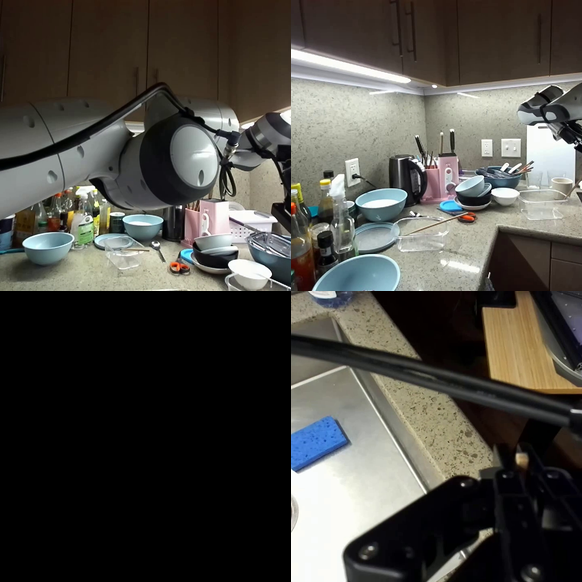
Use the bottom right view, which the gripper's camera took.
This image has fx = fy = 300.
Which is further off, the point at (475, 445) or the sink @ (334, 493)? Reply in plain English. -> I'd go with the sink @ (334, 493).
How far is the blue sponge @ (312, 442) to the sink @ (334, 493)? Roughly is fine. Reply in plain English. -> It comes to 113mm.
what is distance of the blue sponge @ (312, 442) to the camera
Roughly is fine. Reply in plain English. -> The camera is 605mm from the blue sponge @ (312, 442).
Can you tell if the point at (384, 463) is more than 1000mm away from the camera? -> No
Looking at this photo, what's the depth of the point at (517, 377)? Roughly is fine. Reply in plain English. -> Looks like 573mm.
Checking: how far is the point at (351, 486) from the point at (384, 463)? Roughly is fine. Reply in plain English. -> Estimated: 75mm.
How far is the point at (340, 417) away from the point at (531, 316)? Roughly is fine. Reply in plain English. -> Around 478mm.
